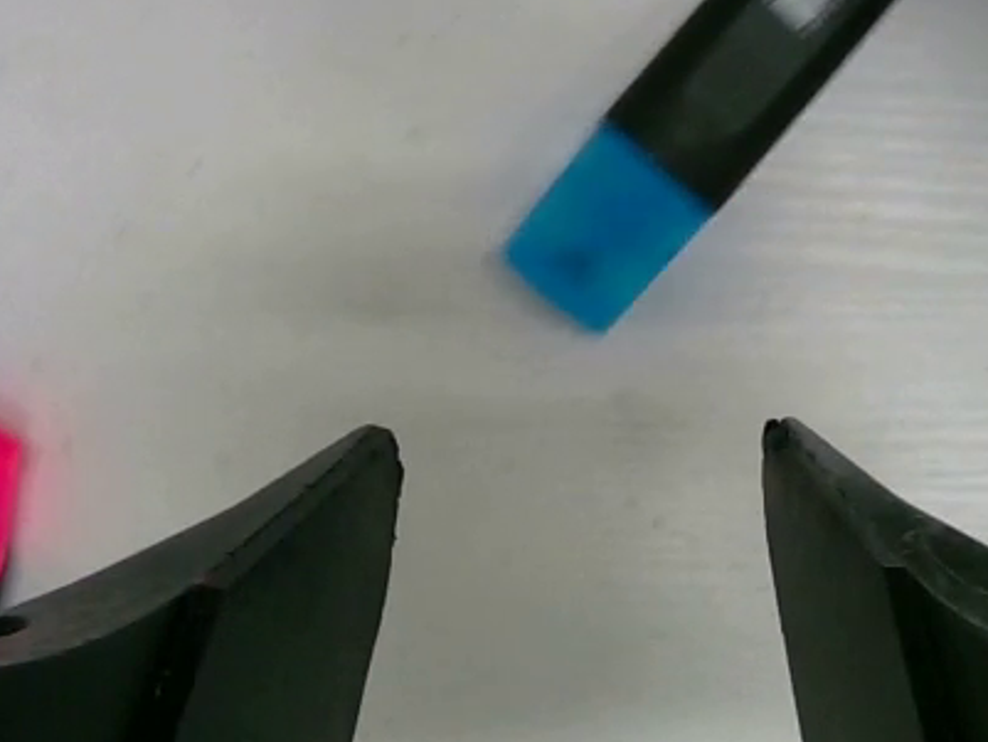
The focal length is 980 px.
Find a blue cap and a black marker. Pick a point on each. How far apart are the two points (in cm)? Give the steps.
Blue cap: pixel (617, 218), depth: about 17.8 cm
Black marker: pixel (765, 40), depth: about 17.7 cm
Offset in the image plane: about 4.2 cm
Depth offset = 17.8 - 17.7 = 0.1 cm
Total distance = sqrt(offset in the image plane^2 + depth offset^2) = sqrt(4.2^2 + 0.1^2) = 4.2 cm
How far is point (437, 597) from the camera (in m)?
0.218
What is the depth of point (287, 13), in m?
0.187
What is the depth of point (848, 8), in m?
0.177
